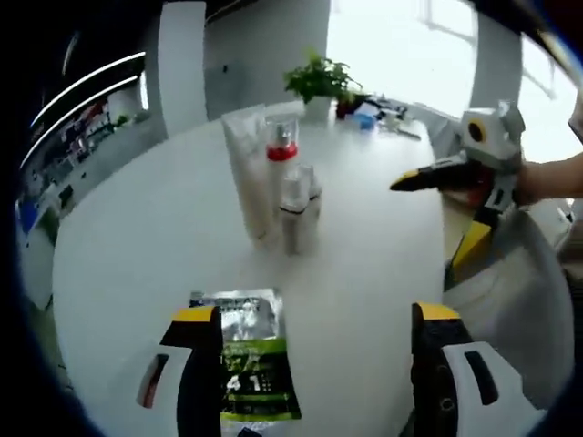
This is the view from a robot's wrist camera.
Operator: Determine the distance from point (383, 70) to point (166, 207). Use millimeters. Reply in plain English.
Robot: The vector from point (383, 70) to point (166, 207) has a length of 2341 millimeters.
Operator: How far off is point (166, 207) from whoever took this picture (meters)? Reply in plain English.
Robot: The distance between the lens and point (166, 207) is 0.329 meters.
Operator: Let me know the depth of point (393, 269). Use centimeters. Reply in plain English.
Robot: The estimated depth of point (393, 269) from the camera is 25.2 centimeters.
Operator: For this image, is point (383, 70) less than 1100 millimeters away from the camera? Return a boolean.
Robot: false
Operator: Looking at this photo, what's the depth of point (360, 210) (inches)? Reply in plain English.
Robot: Point (360, 210) lies at roughly 13.5 inches from the camera.
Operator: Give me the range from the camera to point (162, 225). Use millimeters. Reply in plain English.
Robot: Point (162, 225) lies at roughly 290 millimeters from the camera.
